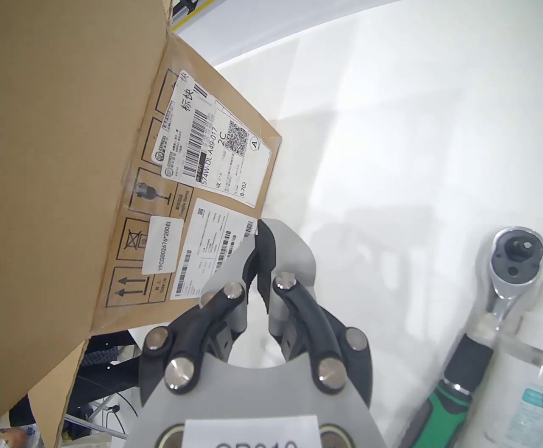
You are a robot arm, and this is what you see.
How long is the white shipping label located at 161,252, measured along its longest visible side?
Approximately 50 millimetres
